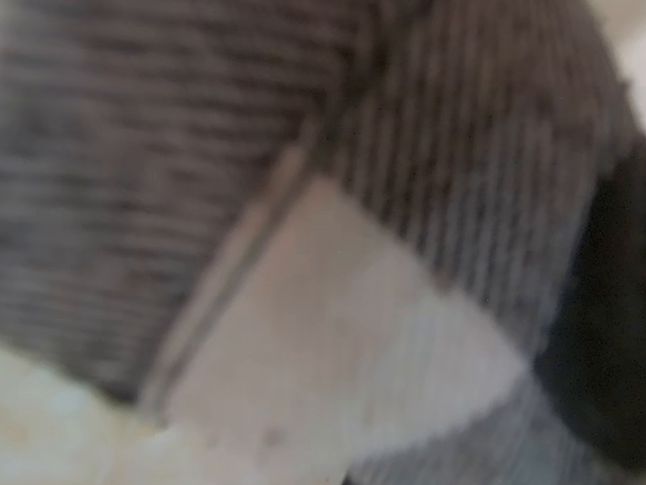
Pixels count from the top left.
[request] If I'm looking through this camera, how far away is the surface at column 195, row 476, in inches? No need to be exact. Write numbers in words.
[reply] four inches
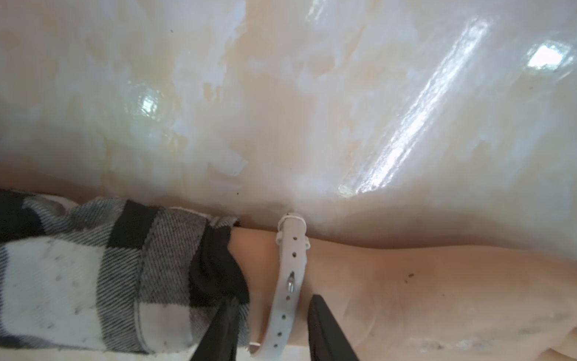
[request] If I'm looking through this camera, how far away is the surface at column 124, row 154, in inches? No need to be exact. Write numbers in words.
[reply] five inches
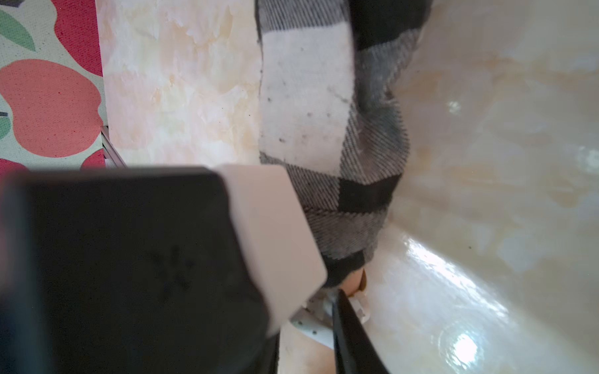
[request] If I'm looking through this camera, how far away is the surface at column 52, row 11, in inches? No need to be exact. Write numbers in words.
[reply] fifteen inches
